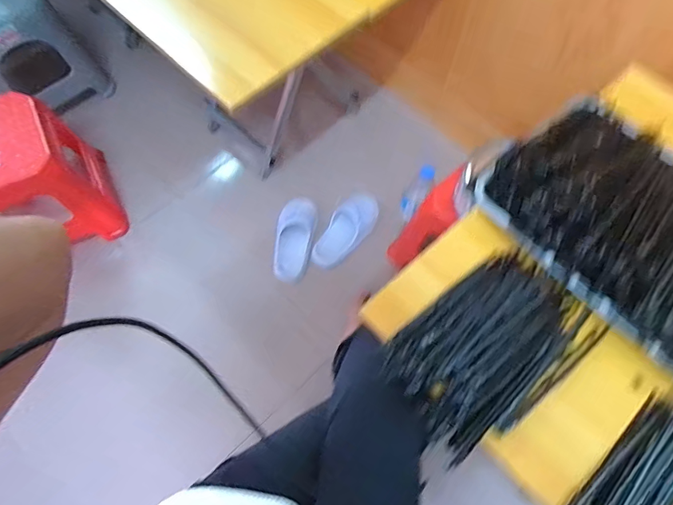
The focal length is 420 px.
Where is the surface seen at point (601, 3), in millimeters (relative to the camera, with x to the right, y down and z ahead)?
(470, -442, 742)

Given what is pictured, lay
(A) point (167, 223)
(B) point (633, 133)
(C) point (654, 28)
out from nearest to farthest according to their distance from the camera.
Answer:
(B) point (633, 133) < (C) point (654, 28) < (A) point (167, 223)

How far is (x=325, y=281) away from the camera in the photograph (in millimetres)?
1062

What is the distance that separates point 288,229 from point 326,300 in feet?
0.67

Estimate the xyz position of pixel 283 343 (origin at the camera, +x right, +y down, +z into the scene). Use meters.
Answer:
(-0.131, 0.225, 1.032)

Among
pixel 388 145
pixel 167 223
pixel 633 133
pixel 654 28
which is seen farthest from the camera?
pixel 388 145

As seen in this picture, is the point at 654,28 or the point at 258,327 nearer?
the point at 654,28

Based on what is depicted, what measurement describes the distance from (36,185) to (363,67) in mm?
845

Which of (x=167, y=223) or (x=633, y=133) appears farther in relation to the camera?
(x=167, y=223)

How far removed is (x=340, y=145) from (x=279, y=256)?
0.38 metres

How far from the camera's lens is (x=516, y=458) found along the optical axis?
835 mm

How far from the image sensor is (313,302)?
1055 mm

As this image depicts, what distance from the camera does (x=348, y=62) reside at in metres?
1.15

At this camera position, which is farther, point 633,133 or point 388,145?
point 388,145

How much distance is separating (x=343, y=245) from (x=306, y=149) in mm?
313

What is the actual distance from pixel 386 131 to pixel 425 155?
5.00 inches

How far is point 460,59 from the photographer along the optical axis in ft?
3.43

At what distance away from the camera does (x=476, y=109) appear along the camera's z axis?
1102 millimetres

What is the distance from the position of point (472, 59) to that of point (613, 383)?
2.540 ft

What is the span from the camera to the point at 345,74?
117.5 centimetres

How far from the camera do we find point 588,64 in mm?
814

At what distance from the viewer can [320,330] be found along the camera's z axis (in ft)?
3.47

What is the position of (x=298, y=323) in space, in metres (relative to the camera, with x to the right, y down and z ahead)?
(-0.095, 0.176, 1.043)
